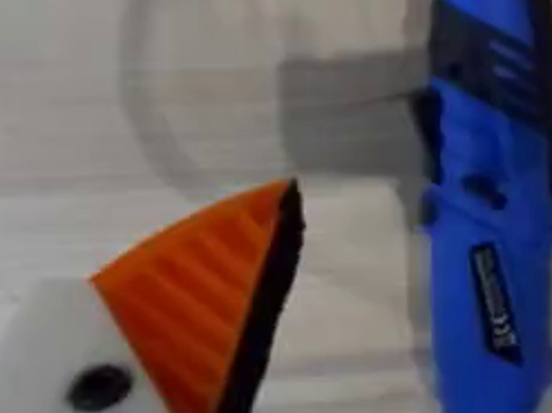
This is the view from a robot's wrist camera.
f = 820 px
Q: Distance of the screwdriver at (490, 81) from the lens?
A) 267 millimetres B) 542 millimetres
A: A) 267 millimetres
Q: Distance of pixel (412, 264) from the lens?
A) 710 millimetres B) 332 millimetres C) 485 millimetres D) 1038 millimetres
A: B) 332 millimetres
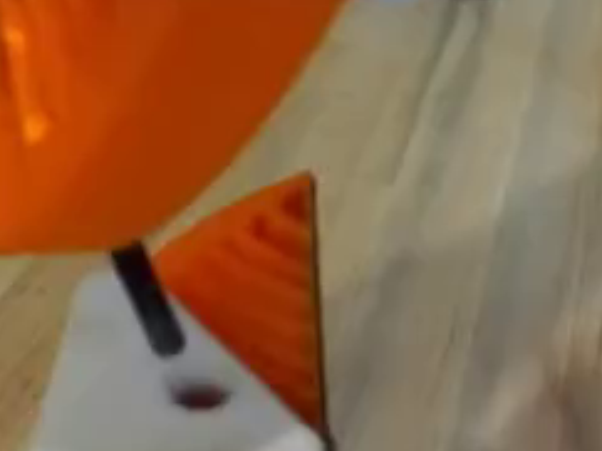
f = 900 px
Q: Distance of the white holder at (157, 429) from the lens?
A) 260 millimetres B) 79 millimetres C) 44 millimetres D) 143 millimetres
A: D) 143 millimetres
Q: Distance of pixel (380, 80) from the lens?
A) 528 millimetres B) 820 millimetres C) 1274 millimetres
A: A) 528 millimetres
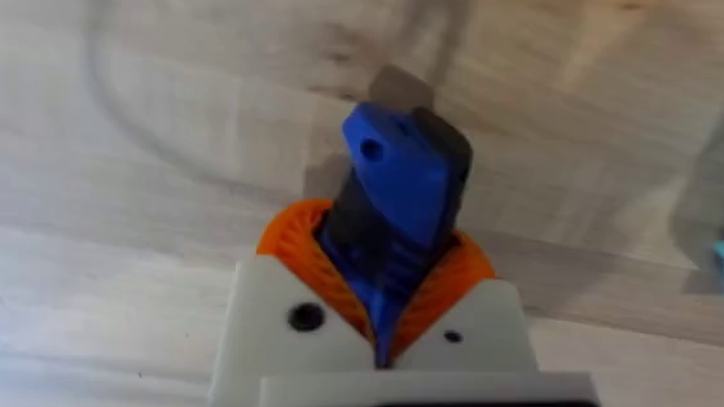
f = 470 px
Q: Distance of pixel (573, 88) from the lens?
A) 659 millimetres B) 428 millimetres C) 181 millimetres D) 278 millimetres
A: C) 181 millimetres
Q: Distance of pixel (679, 25) from the lens?
A) 316 millimetres B) 596 millimetres C) 1125 millimetres D) 167 millimetres
A: D) 167 millimetres
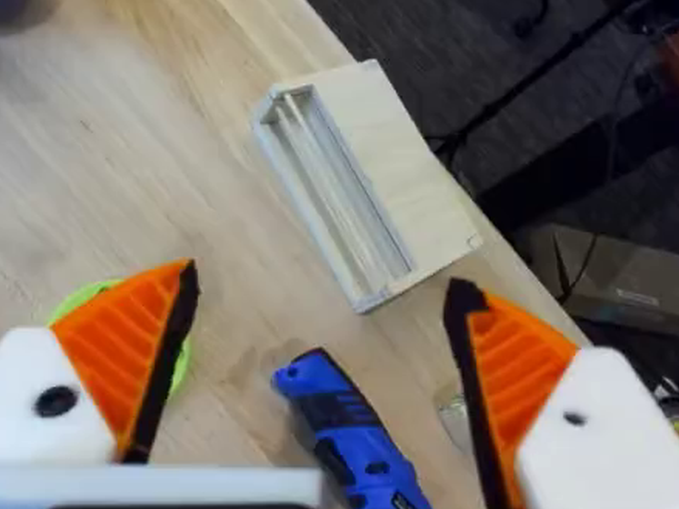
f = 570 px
Q: Distance of the pale wooden block at (358, 177) from the lens?
A) 296 millimetres B) 665 millimetres C) 998 millimetres D) 444 millimetres
A: D) 444 millimetres
Q: Distance of pixel (478, 47) from the lens?
A) 2143 millimetres B) 1409 millimetres C) 3261 millimetres
A: A) 2143 millimetres
